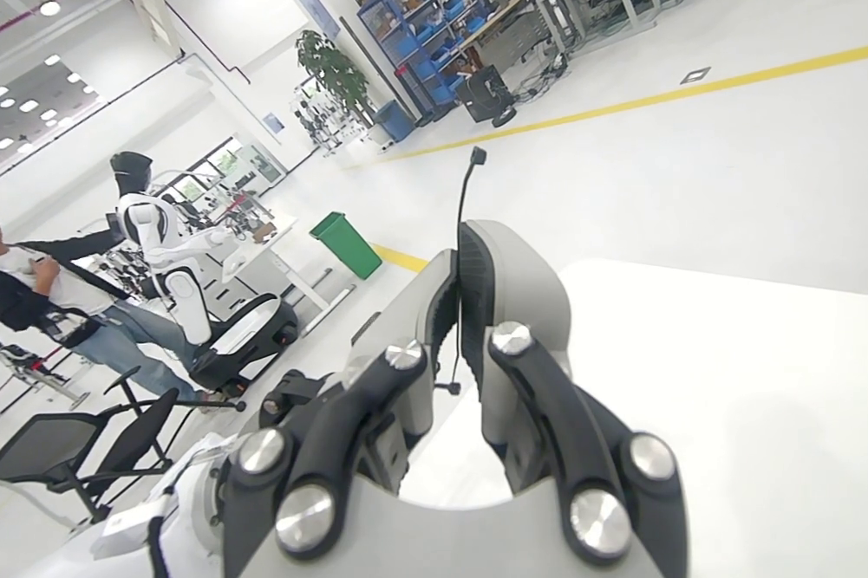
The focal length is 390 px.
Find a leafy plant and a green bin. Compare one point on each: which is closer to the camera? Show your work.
Leafy plant: at (336, 74), depth ~ 515.9 cm
Green bin: at (336, 232), depth ~ 257.1 cm
Comparison: 257.1 < 515.9
Answer: green bin
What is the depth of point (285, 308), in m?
2.689
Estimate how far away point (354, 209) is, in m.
4.270
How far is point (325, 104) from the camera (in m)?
6.123
